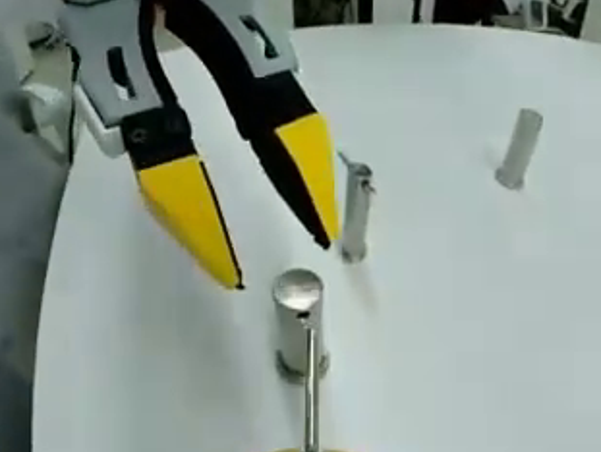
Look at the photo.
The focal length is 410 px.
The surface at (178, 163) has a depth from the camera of 13.0 centimeters.
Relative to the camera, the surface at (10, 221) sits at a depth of 26.0 centimeters.
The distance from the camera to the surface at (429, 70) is 46.5 centimeters.
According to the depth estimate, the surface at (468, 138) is 35.1 centimeters from the camera.
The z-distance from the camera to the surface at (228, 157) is 33.2 centimeters.
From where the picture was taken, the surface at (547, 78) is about 48.4 centimeters away.
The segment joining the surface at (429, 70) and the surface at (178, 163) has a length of 42.5 centimeters.
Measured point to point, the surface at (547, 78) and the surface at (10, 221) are 64.9 centimeters apart.
